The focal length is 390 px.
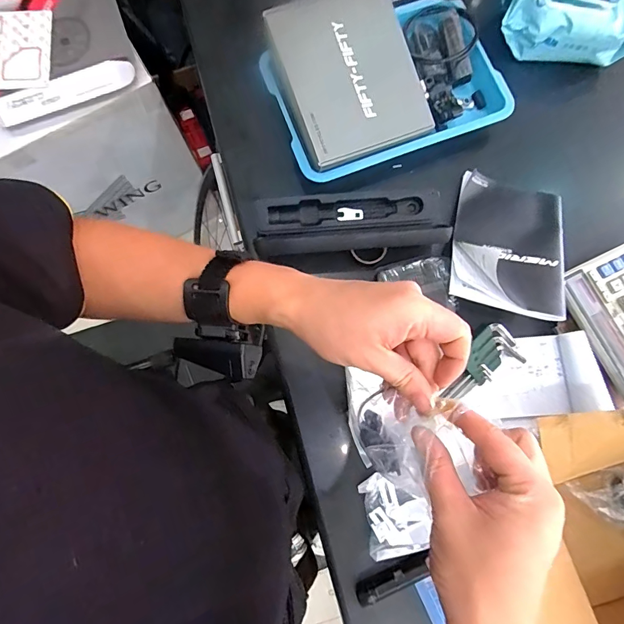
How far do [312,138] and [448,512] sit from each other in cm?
46.5

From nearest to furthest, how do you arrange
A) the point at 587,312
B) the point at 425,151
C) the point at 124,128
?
the point at 587,312
the point at 425,151
the point at 124,128

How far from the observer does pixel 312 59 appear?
20.56 inches

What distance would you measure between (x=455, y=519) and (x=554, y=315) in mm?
347

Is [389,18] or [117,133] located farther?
[117,133]

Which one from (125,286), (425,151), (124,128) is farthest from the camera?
(124,128)

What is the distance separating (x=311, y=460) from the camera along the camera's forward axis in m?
0.52

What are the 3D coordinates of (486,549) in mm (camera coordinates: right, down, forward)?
(95, 128, 210)

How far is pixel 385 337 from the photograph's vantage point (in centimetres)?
26.1

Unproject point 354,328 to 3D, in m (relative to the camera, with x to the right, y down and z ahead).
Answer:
(0.029, 0.011, 0.263)

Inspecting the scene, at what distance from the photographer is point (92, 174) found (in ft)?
3.26

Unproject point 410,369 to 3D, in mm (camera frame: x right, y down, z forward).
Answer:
(70, 41, 277)

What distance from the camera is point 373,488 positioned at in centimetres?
49.1

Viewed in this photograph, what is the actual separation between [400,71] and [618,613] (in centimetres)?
71.5

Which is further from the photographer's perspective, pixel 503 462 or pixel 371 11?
pixel 371 11

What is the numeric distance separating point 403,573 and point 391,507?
0.07 m

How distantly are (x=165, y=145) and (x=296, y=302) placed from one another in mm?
931

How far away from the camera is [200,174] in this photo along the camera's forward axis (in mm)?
1190

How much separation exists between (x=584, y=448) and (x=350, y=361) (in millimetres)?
312

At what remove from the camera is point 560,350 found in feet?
1.63

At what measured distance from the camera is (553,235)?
0.53m

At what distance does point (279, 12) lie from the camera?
1.685 feet

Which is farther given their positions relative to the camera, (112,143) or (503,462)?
(112,143)
